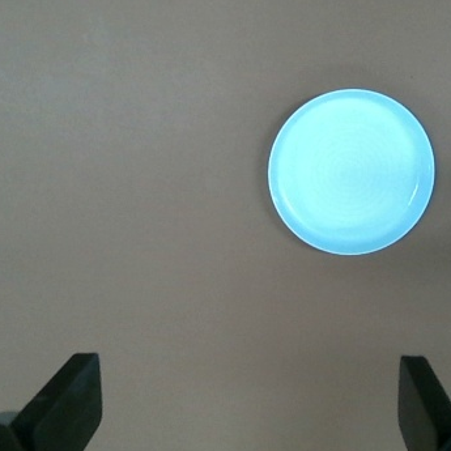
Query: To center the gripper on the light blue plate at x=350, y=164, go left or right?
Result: right
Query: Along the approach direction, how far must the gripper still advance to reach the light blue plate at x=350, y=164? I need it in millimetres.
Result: 422
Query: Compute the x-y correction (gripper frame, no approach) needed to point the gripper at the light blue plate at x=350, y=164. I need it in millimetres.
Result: right by 89 and up by 58
